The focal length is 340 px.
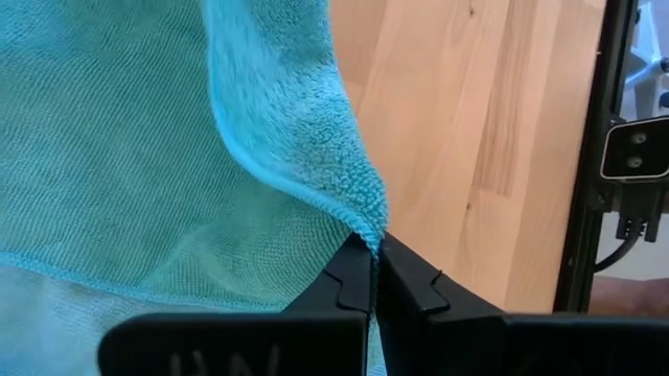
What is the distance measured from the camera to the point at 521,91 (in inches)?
10.31

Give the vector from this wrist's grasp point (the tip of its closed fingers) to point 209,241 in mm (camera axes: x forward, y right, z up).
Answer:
(62, -75, -7)

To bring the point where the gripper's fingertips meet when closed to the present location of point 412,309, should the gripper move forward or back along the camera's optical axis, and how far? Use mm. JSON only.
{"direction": "back", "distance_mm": 46}

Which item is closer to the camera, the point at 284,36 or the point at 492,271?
the point at 284,36

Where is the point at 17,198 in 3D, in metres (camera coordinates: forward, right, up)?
(0.162, -0.155, -0.004)

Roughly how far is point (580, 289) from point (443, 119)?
17.3 cm

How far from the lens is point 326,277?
0.240 feet

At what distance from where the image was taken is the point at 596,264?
26.5 cm

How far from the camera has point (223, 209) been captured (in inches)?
6.87

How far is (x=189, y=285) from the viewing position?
0.554 feet

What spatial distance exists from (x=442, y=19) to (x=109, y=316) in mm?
281

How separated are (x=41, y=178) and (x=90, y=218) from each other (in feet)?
0.099

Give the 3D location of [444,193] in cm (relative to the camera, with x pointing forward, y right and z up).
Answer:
(23.9, 7.6, -0.2)

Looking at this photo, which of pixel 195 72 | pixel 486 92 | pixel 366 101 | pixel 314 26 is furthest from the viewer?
pixel 486 92

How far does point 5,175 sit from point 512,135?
31.2 centimetres

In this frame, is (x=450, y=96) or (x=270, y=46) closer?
(x=270, y=46)

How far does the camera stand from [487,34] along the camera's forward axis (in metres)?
0.256

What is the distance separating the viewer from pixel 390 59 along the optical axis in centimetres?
23.4

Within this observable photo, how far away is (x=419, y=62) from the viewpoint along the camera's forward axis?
23.9 centimetres

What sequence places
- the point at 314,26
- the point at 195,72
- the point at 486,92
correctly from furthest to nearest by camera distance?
the point at 486,92 → the point at 195,72 → the point at 314,26

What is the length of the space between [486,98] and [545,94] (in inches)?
2.23

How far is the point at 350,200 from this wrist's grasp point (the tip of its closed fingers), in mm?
17

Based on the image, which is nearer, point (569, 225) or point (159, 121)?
point (159, 121)

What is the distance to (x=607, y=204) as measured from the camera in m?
0.261

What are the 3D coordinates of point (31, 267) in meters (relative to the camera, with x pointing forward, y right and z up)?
(0.161, -0.147, -0.037)

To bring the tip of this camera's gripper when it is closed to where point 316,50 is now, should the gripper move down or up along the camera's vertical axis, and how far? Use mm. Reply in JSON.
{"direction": "up", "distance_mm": 85}

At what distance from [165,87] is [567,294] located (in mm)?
313
